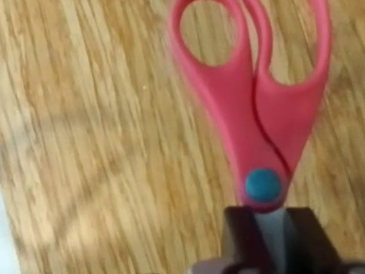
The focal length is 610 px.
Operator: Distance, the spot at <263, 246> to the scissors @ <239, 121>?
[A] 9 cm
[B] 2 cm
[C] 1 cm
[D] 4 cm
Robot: D
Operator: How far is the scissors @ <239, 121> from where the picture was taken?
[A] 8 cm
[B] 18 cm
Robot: B
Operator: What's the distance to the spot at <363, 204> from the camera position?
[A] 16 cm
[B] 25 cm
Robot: B
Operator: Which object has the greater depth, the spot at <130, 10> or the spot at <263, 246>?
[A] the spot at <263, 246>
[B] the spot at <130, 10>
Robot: B
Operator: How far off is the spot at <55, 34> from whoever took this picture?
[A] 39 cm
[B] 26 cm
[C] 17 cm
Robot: B
